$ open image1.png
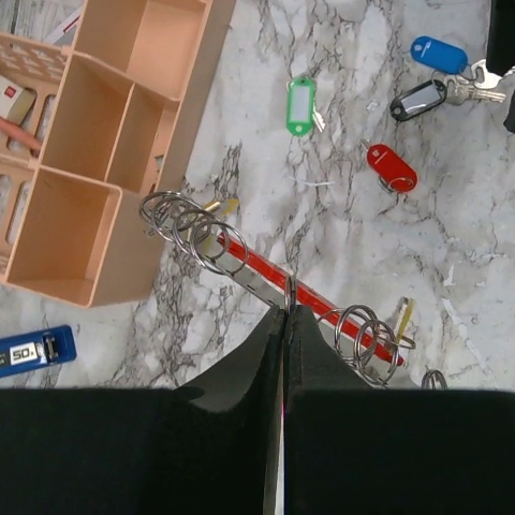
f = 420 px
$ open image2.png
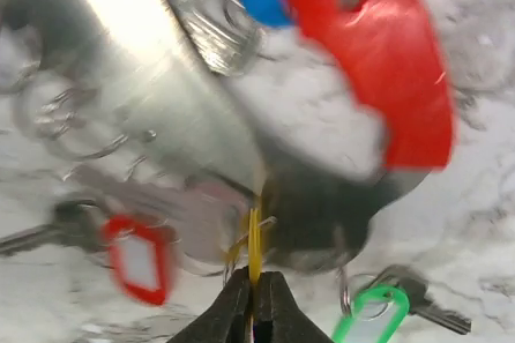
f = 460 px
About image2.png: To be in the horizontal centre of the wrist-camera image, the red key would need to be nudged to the right.
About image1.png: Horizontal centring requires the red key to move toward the left.
